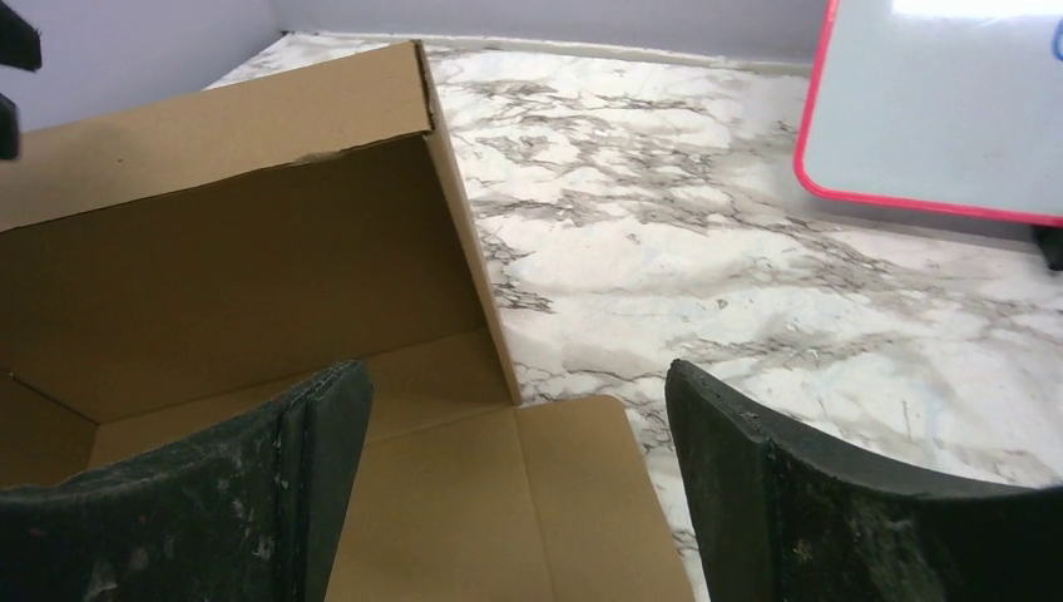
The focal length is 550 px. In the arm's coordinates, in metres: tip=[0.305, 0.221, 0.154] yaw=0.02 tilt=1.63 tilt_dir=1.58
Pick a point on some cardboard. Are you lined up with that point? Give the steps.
Cardboard: at (233, 218)
Where the gripper would land if lowered vertically: (568, 553)
Offset right in the image ≈ -0.119 m
Offset up in the image ≈ 0.088 m
Image right, in the arm's axes = (cos(yaw), sin(yaw)) = (cos(0.02), sin(0.02)) = (1.000, 0.020)
Image up, in the arm's axes = (-sin(yaw), cos(yaw)) = (-0.020, 1.000)
Move = offset right × image right + offset up × image up = -0.119 × (1.000, 0.020) + 0.088 × (-0.020, 1.000) = (-0.121, 0.086) m
Goal = tip + move = (0.305, 0.221) + (-0.121, 0.086) = (0.184, 0.307) m
Length of the move = √((-0.121)² + 0.086²) = 0.148 m
Lined up (within 0.02 m)? 0.148 ≥ 0.02, so no
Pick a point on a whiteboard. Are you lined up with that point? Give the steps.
Whiteboard: at (932, 131)
Where the gripper would land if lowered vertically: (568, 553)
Offset right in the image ≈ 0.235 m
Offset up in the image ≈ 0.208 m
Image right, in the arm's axes = (cos(yaw), sin(yaw)) = (cos(0.02), sin(0.02)) = (1.000, 0.020)
Image up, in the arm's axes = (-sin(yaw), cos(yaw)) = (-0.020, 1.000)
Move = offset right × image right + offset up × image up = 0.235 × (1.000, 0.020) + 0.208 × (-0.020, 1.000) = (0.231, 0.213) m
Goal = tip + move = (0.305, 0.221) + (0.231, 0.213) = (0.536, 0.434) m
Length of the move = √(0.231² + 0.213²) = 0.314 m
Lined up (within 0.02 m)? 0.314 ≥ 0.02, so no
